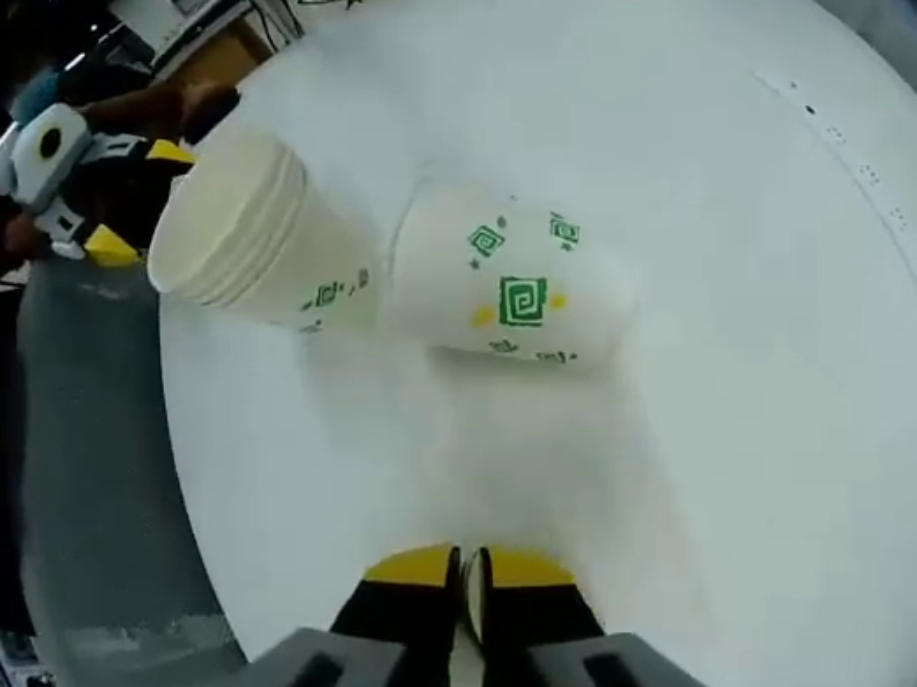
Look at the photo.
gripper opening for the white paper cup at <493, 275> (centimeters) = 5.7
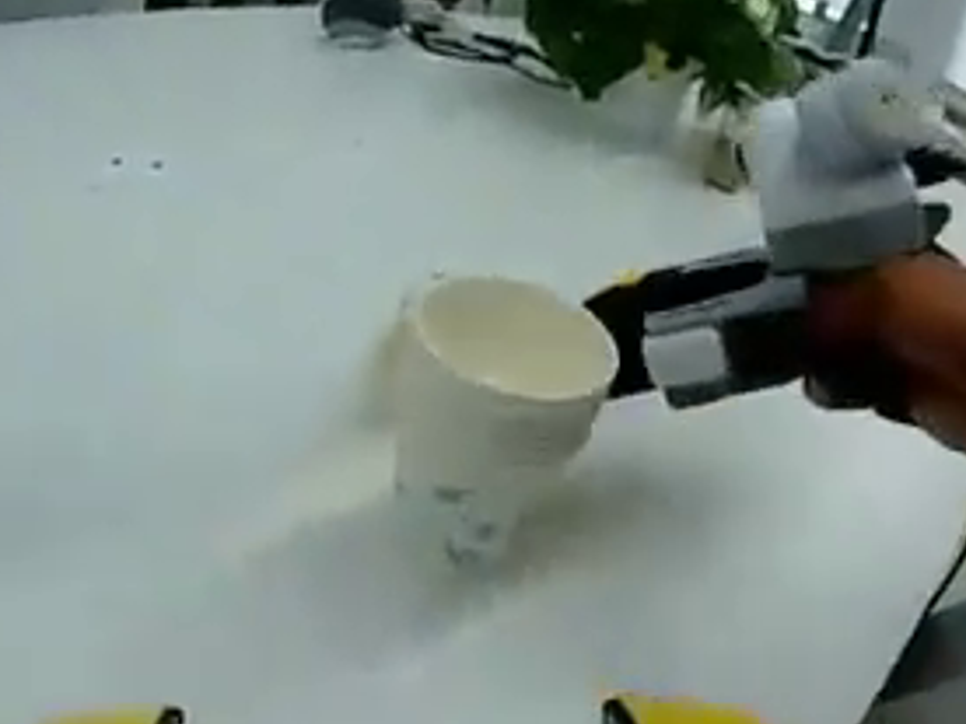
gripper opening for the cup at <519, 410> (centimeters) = 6.8
